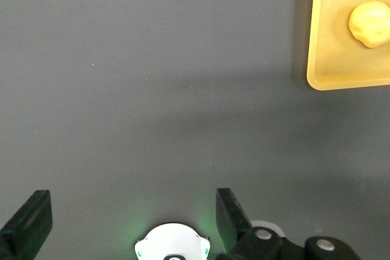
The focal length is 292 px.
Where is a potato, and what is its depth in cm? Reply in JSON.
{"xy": [371, 24], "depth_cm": 50.4}
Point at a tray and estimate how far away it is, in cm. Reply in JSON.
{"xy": [319, 28], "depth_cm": 54.9}
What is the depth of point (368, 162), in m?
0.649
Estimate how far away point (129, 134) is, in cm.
62.6
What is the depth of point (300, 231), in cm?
71.2
